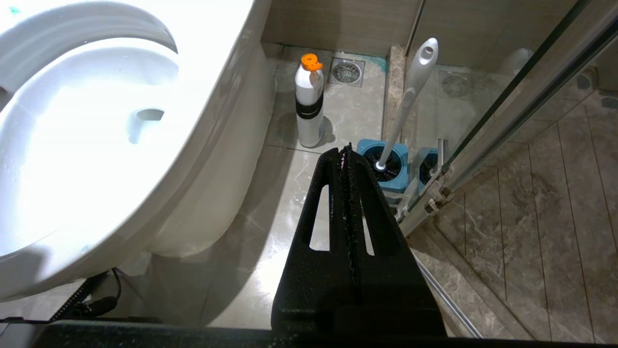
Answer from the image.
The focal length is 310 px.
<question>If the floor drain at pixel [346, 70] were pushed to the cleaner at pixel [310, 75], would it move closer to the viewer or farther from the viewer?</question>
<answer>Closer.</answer>
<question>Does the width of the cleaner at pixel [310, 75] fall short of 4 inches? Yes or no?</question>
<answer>Yes.</answer>
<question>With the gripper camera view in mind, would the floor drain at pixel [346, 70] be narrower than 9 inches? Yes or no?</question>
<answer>Yes.</answer>
